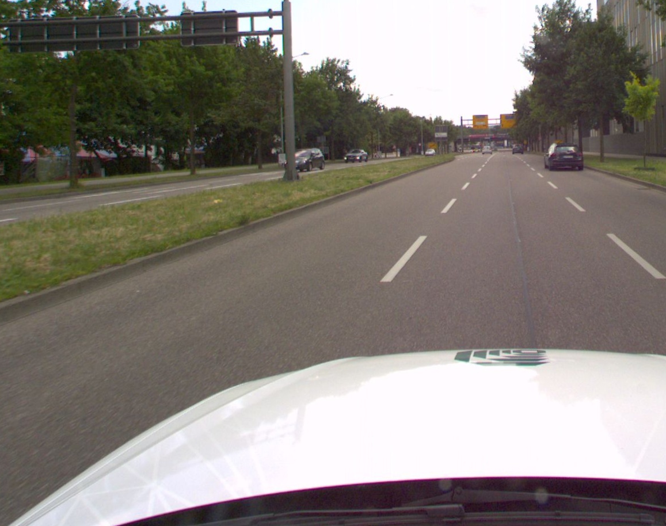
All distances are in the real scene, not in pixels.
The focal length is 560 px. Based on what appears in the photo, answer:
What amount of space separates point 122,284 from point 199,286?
0.93m

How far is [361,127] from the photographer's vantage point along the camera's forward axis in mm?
76610

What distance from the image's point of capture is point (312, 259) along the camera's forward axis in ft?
25.7

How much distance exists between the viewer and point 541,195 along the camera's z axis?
14.3 metres

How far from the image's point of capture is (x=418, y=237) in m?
8.99

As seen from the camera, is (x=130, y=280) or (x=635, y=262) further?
(x=130, y=280)

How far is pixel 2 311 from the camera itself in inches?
237

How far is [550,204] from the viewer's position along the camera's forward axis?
40.3 feet

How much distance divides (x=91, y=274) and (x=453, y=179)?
16789mm

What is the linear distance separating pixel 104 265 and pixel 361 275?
287cm

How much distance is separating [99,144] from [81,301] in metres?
46.0

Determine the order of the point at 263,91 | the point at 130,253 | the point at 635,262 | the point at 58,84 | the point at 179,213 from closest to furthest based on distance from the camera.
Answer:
the point at 635,262 → the point at 130,253 → the point at 179,213 → the point at 58,84 → the point at 263,91

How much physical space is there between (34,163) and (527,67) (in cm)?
3950

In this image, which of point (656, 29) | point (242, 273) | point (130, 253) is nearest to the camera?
point (242, 273)

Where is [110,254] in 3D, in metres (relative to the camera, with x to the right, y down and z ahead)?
(-2.49, -0.18, 7.79)

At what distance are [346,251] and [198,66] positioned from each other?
100ft

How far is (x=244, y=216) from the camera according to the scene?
1039cm

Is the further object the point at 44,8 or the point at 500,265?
the point at 44,8

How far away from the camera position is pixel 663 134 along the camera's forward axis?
3825 cm

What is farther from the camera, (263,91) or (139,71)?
(263,91)

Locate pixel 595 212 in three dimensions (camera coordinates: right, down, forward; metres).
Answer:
(5.32, -0.87, 10.65)

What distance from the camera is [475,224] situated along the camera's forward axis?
9787mm

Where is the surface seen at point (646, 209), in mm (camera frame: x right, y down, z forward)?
(6524, -927, 10647)
